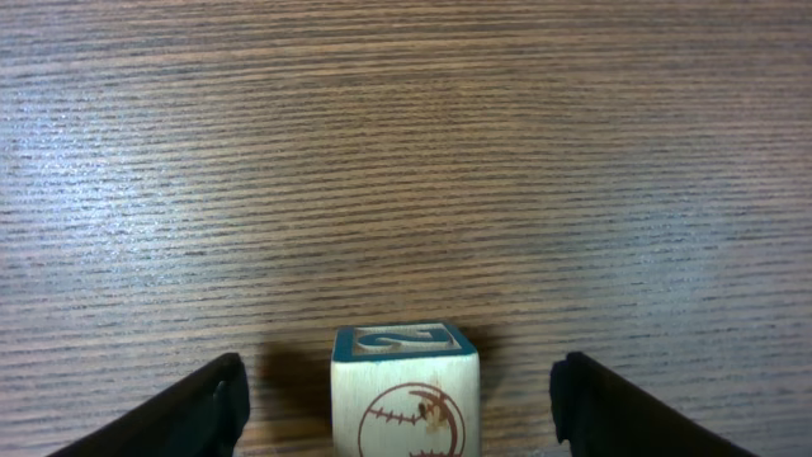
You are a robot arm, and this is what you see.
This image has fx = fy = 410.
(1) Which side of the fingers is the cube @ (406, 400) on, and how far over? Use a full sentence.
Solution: The arm's lateral step to align the jaws with the cube @ (406, 400) is 1 millimetre to the right.
